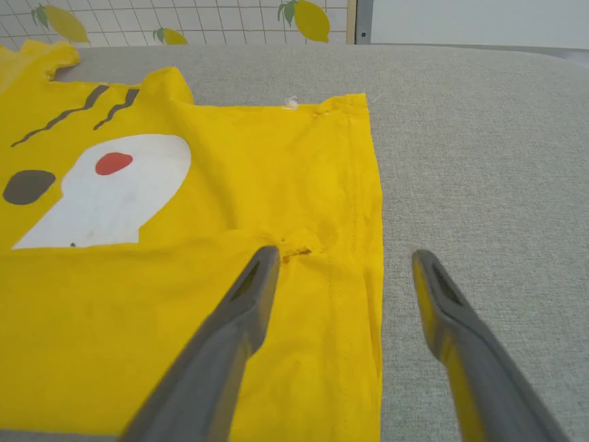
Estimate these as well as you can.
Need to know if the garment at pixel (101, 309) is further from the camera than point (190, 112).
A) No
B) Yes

A

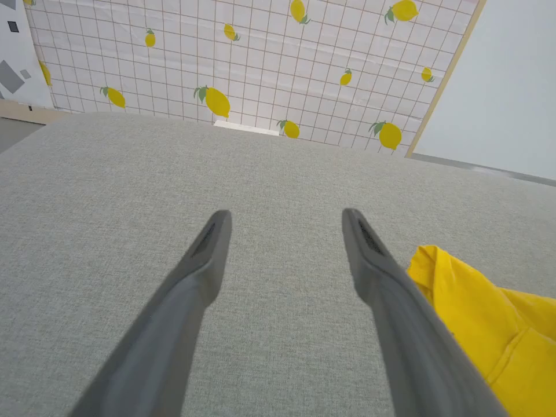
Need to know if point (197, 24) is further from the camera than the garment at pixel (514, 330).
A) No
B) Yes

B

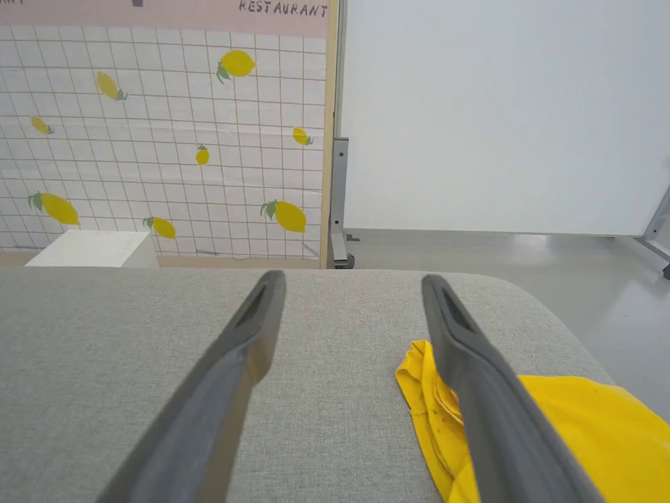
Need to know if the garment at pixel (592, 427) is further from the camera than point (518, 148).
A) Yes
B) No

B

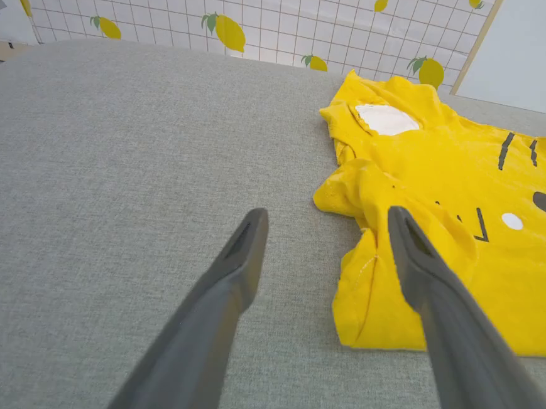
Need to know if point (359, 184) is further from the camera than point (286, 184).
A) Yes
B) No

B

